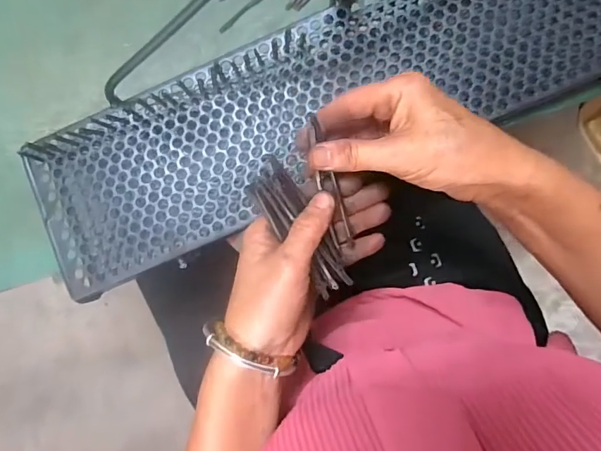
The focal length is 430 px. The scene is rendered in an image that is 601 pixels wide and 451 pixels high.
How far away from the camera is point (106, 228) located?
0.344 metres

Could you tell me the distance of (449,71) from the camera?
34.5 centimetres

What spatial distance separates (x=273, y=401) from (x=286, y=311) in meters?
0.072

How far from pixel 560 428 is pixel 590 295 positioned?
0.117 meters

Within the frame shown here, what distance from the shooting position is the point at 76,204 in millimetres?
349

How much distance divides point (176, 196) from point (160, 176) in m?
0.022

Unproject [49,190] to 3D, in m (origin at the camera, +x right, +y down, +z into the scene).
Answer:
(-0.216, -0.031, 0.350)

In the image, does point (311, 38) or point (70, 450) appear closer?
point (311, 38)

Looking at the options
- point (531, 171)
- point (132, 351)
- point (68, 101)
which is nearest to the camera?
point (531, 171)

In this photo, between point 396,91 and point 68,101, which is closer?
point 396,91

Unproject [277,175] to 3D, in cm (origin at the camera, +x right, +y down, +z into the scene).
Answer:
(-1.7, -3.6, 28.9)

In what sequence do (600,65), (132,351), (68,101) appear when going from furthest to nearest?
1. (132,351)
2. (68,101)
3. (600,65)

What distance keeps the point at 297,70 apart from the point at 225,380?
23.9cm

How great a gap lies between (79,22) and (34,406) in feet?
3.434

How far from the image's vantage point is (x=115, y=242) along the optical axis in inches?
13.59

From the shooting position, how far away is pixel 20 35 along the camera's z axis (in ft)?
1.390

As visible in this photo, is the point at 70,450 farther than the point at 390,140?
Yes

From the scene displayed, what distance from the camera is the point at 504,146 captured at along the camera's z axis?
0.253m

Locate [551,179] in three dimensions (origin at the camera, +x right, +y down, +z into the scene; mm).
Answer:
(143, -29, 258)

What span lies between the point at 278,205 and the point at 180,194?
0.104 m

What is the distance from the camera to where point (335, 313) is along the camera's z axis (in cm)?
45.2

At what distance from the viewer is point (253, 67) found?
34.5 centimetres

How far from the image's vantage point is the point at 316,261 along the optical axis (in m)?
0.307
